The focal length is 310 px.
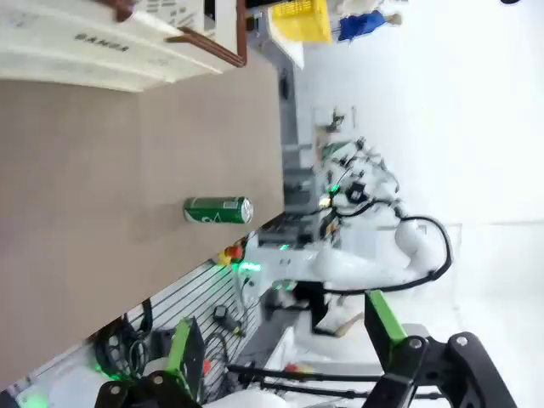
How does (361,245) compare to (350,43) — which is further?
(350,43)

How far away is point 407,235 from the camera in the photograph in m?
1.066

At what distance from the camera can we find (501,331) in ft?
9.373

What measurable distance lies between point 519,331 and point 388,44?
422.0 cm

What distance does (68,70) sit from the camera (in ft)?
0.894

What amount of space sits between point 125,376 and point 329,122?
2.722m

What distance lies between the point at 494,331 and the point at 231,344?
3.433 m

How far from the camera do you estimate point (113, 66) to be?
1.000 feet

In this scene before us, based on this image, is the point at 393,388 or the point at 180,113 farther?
the point at 180,113

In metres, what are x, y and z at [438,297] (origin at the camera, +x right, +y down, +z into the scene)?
(2.529, 1.216, 4.335)

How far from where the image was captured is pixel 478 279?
13.249ft

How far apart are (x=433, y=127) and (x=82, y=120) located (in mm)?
4446

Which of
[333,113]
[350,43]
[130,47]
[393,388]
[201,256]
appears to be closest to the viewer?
[393,388]

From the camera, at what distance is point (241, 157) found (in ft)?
2.837

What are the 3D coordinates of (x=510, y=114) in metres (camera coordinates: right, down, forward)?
(3.314, -1.519, 3.332)

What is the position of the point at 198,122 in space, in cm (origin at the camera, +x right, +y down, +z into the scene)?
(-17.5, -21.3, 63.3)

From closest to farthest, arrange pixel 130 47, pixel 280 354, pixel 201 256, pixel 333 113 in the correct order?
pixel 130 47 → pixel 201 256 → pixel 280 354 → pixel 333 113

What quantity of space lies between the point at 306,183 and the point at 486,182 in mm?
2862

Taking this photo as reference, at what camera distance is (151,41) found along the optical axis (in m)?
0.257

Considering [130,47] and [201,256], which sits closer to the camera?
[130,47]

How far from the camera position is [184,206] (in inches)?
23.78

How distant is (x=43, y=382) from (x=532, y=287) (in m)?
5.612

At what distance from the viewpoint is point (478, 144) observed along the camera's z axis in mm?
3657
